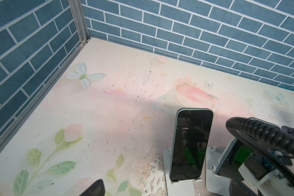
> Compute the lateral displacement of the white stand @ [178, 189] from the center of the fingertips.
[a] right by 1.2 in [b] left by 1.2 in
a
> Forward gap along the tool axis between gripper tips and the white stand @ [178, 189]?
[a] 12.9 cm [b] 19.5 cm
a
